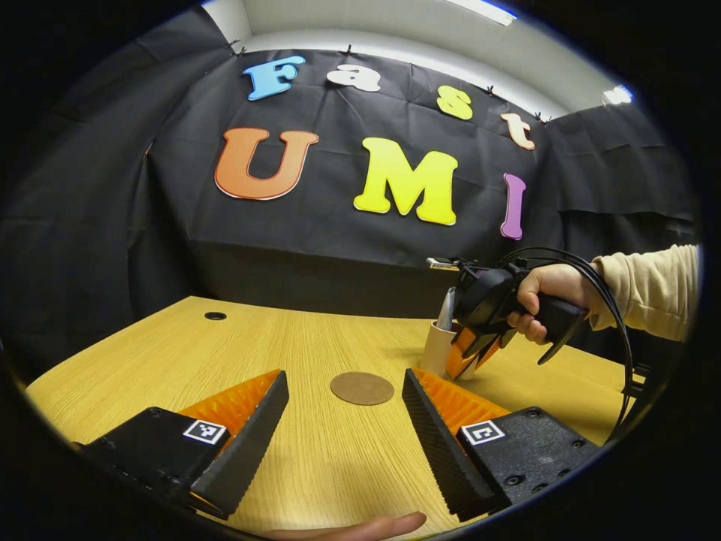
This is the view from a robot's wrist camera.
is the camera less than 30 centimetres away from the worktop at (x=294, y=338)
no
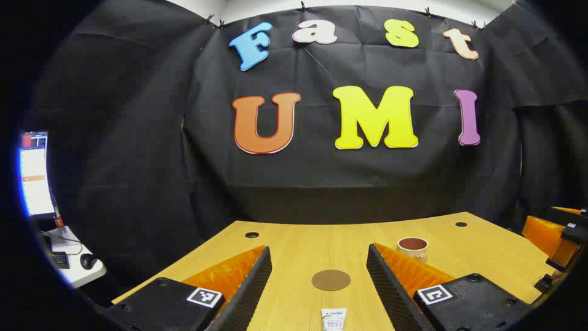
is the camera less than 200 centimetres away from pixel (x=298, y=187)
yes
